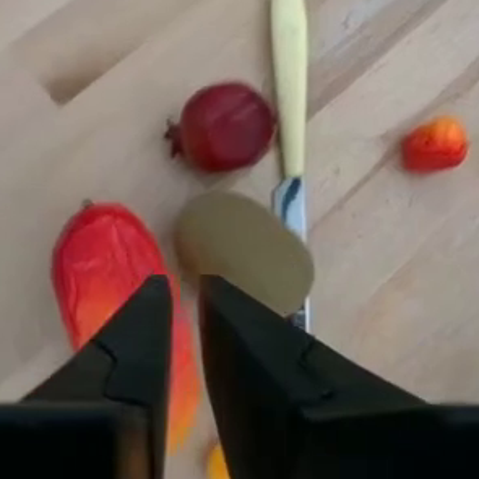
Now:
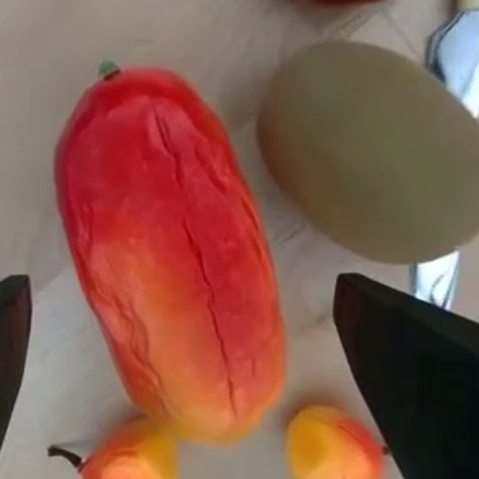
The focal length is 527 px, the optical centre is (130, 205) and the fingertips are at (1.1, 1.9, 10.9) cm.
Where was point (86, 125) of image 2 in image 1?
[75, 233]
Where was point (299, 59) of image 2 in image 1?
[197, 202]
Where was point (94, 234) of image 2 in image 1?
[78, 296]
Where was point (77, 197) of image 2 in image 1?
[68, 274]
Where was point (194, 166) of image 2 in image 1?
[137, 257]
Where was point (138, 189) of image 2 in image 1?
[105, 269]
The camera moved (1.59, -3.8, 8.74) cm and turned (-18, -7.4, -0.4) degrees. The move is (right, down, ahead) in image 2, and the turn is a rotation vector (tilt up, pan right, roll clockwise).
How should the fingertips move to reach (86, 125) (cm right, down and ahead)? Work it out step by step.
Match in image 1: (75, 233)
Lens distortion: small
With the camera's turn undone = (75, 233) rotated by (18, 7.4, 0.4) degrees = (144, 64)
Shift in y = 64 - 125 = -61 px
Pixels from centre = 64 - 205 = -141 px
Depth = (focal length × move down - pixels from centre × move ahead) / shift = (527 × (-3.8) - (-141) × 8.74) / (-61) = (-2002.6 - (-1232.34)) / (-61) = -770.26 / (-61) = 12.6 cm
Right of the camera = (x - centre x) × depth / focal length = (86 - 130) × 12.6 / 527 = -1.1 cm
Down from the camera = (y - centre y) × depth / focal length = (125 - 205) × 12.6 / 527 = -1.9 cm
Offset = (right, down, depth) - fingertips = (-1.1, -1.9, 12.6) - (1.1, 1.9, 10.9) = (-2.2, -3.8, 1.7) cm
Would the fingertips close on that exact spot? no
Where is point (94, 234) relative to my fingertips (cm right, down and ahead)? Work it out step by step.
Match in image 1: (78, 296)
Lens distortion: small
With the camera's turn undone = (78, 296) rotated by (18, 7.4, 0.4) degrees = (147, 129)
Shift in y = 129 - 234 = -105 px
Pixels from centre = 129 - 205 = -76 px
Depth = (focal length × move down - pixels from centre × move ahead) / shift = (527 × (-3.8) - (-76) × 8.74) / (-105) = (-2002.6 - (-664.24)) / (-105) = -1338.36 / (-105) = 12.7 cm
Right of the camera = (x - centre x) × depth / focal length = (94 - 130) × 12.7 / 527 = -0.9 cm
Down from the camera = (y - centre y) × depth / focal length = (234 - 205) × 12.7 / 527 = 0.7 cm
Offset = (right, down, depth) - fingertips = (-0.9, 0.7, 12.7) - (1.1, 1.9, 10.9) = (-2.0, -1.2, 1.8) cm
Would the fingertips close on that exact spot? no
